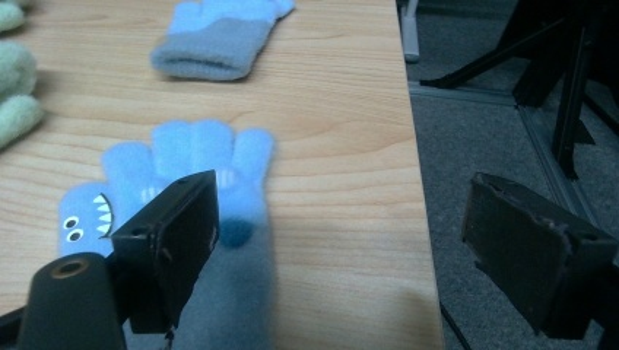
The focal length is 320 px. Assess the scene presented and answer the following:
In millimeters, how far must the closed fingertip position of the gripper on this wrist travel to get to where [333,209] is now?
26

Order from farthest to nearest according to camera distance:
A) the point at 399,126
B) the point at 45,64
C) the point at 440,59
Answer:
the point at 440,59, the point at 45,64, the point at 399,126

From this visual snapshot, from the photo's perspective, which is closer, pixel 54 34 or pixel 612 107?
pixel 54 34

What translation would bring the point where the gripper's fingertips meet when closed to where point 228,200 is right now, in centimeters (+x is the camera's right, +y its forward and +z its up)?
(-4.1, 1.4, -0.4)

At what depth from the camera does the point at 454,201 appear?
2.892 feet

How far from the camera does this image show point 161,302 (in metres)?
0.065

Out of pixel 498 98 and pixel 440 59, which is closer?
pixel 498 98

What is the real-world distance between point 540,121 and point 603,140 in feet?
0.631

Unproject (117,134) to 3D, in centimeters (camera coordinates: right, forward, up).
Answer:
(-9.9, 16.3, 2.1)

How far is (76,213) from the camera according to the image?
0.123 metres

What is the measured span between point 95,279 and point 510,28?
135.2 cm

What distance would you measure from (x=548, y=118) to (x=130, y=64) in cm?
133.2

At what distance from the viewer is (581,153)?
1010 millimetres

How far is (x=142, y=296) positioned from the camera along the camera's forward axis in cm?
6.4

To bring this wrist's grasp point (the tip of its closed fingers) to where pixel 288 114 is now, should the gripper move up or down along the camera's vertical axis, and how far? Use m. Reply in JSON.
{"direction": "up", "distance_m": 0.040}

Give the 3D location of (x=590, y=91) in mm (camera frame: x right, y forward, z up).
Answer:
(1070, 1197, 318)

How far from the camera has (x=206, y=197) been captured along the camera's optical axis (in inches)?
3.36

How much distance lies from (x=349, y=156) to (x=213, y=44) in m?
0.107

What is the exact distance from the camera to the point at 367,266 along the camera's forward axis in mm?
121

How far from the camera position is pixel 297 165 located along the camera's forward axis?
0.152 metres

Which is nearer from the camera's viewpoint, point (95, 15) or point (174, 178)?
point (174, 178)

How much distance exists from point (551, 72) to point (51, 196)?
1339 millimetres

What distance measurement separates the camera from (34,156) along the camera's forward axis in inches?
5.97

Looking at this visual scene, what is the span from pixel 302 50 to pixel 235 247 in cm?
15.7

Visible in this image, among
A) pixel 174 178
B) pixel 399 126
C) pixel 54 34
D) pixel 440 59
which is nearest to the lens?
pixel 174 178

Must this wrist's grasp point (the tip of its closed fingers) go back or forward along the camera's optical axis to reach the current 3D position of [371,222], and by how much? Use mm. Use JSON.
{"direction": "forward", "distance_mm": 21}

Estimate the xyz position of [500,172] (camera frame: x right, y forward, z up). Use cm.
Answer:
(57.5, 95.1, 0.5)
